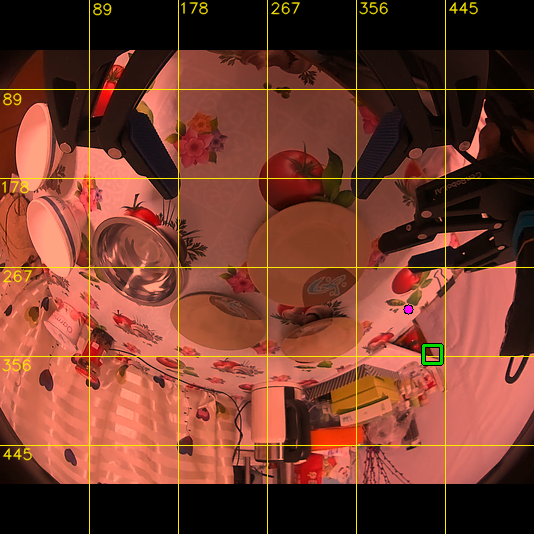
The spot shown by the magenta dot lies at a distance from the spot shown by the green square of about 81.2 centimetres.
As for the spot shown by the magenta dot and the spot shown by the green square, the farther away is the spot shown by the green square.
